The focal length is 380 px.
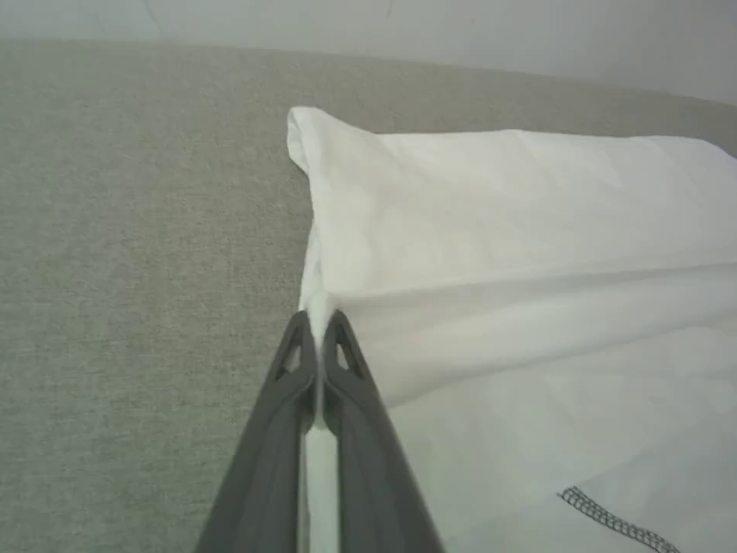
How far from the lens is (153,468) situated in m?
0.13

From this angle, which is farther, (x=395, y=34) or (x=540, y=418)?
(x=395, y=34)

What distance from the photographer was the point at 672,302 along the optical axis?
0.21 metres

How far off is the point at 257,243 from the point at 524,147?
19.3 centimetres

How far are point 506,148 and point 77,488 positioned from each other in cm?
28.5

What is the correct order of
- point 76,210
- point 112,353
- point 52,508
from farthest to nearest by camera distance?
point 76,210 > point 112,353 > point 52,508

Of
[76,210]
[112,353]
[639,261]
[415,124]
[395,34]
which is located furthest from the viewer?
[395,34]

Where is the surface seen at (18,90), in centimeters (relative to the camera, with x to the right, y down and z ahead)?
(-23.3, -12.5, 22.0)

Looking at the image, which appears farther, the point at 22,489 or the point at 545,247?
the point at 545,247

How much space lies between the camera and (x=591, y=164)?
268 millimetres

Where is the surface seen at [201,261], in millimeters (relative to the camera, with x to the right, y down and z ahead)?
(-80, -7, 174)

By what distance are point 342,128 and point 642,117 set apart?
28.5 cm

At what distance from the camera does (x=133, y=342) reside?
0.487 ft

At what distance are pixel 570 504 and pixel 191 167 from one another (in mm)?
240

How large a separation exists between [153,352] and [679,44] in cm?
77.1

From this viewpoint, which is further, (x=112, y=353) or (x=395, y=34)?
(x=395, y=34)

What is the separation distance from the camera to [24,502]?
0.381 ft

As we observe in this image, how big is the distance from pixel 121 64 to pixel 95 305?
0.680ft

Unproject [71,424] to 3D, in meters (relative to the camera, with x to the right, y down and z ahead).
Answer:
(-0.111, 0.056, 0.130)

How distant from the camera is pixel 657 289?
0.700 ft

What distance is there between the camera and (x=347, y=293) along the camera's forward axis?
0.16 m

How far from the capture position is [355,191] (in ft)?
0.64

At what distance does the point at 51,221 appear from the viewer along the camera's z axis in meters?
0.17
